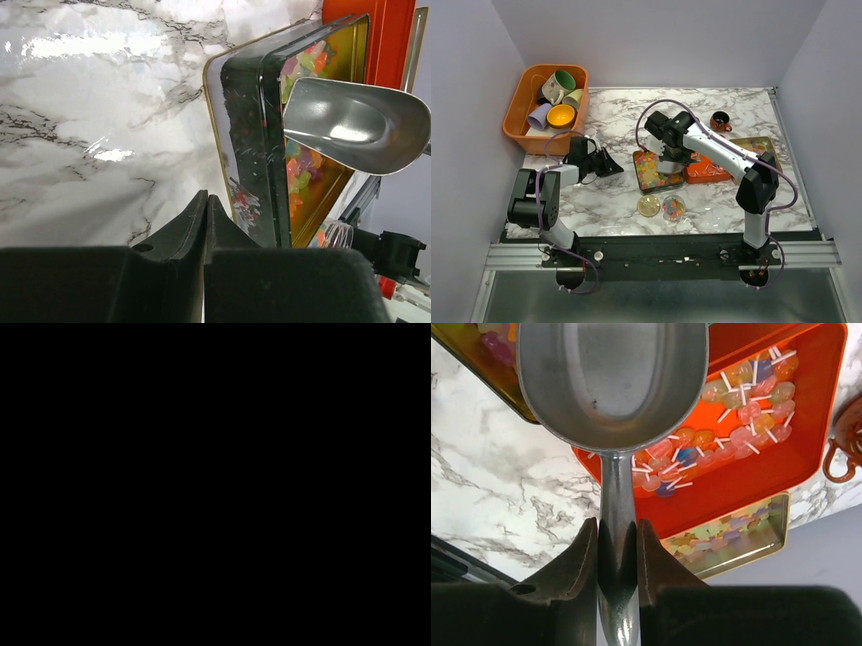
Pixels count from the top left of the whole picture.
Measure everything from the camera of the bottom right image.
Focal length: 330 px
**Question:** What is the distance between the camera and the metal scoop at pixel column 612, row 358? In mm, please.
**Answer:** Somewhere near 154 mm.

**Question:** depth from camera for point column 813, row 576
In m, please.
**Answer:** Somewhere near 0.575 m.

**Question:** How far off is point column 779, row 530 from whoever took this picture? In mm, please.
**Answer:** Estimated at 460 mm.

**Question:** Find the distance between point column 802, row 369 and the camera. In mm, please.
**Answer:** The depth is 263 mm.

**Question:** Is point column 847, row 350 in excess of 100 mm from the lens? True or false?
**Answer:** True.

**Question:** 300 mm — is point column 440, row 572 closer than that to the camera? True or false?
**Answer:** False.

